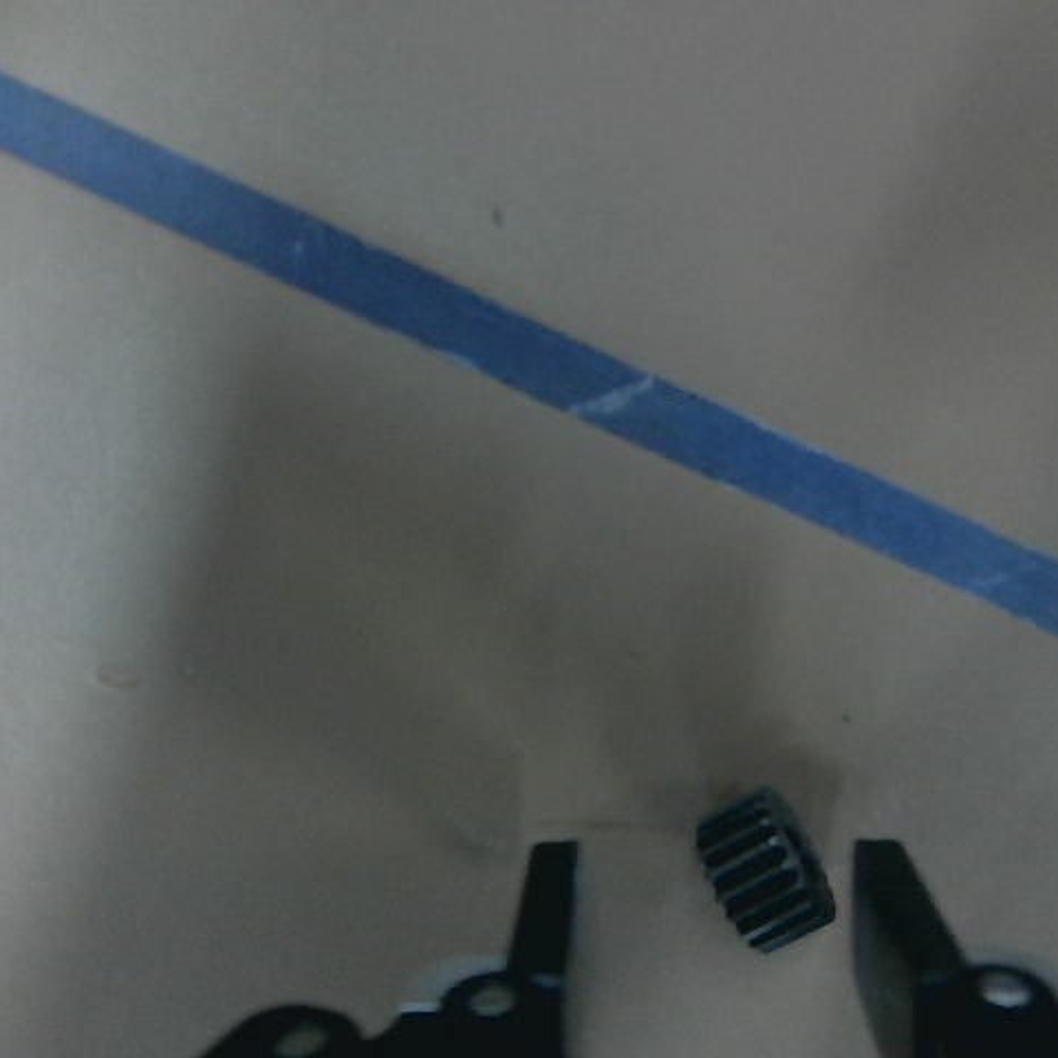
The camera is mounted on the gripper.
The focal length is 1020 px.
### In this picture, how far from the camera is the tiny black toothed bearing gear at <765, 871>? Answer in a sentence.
The range from the camera to the tiny black toothed bearing gear at <765, 871> is 148 millimetres.

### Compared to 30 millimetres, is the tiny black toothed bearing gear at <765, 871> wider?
nope

